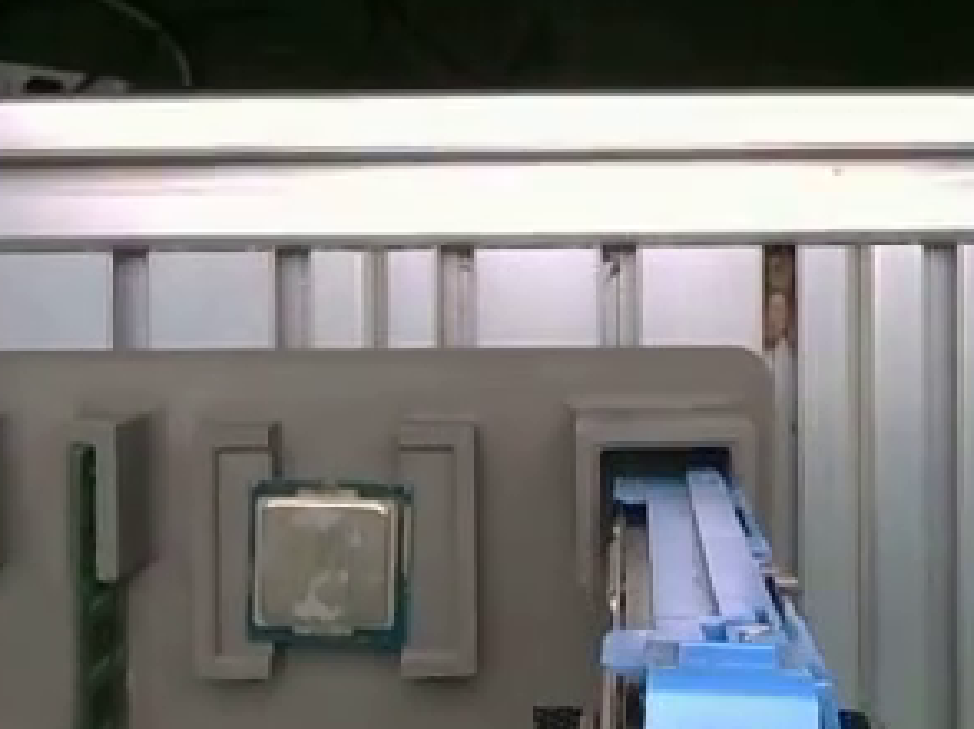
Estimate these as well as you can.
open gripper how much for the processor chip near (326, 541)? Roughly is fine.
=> about 3 cm
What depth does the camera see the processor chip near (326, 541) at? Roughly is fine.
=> about 30 cm
